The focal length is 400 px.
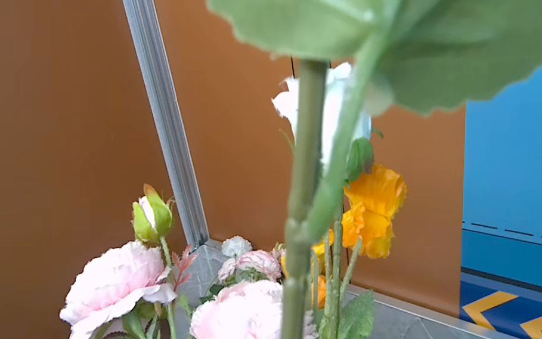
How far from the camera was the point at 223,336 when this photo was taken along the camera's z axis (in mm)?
224

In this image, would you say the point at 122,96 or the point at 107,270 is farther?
the point at 122,96

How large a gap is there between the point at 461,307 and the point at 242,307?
55.5 centimetres

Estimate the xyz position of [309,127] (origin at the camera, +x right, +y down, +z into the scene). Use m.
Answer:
(0.006, -0.006, 0.058)

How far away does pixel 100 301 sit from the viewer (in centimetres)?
24.9

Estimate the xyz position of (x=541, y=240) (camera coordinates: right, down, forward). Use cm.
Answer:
(37.2, 9.2, 53.8)

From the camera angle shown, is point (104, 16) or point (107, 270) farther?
point (104, 16)

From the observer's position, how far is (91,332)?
24.6cm

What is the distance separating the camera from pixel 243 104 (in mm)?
783

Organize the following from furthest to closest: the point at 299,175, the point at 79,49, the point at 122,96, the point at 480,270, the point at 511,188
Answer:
the point at 122,96 > the point at 79,49 > the point at 480,270 > the point at 511,188 > the point at 299,175

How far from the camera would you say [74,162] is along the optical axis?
0.772 m

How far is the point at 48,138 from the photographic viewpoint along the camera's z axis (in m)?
0.732

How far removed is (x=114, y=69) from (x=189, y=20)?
17.6cm

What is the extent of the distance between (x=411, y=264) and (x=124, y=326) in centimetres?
54.0

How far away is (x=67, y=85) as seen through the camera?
747 millimetres

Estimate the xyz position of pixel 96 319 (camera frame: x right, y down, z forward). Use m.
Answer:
(-0.104, 0.084, 0.245)

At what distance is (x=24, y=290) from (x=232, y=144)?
451 mm

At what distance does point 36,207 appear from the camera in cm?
72.8

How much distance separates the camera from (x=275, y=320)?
228 mm

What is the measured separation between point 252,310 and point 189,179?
0.756 m

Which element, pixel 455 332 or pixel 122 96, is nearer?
pixel 455 332

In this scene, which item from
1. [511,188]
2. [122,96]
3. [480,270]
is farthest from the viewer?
[122,96]

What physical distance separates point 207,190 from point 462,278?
572mm
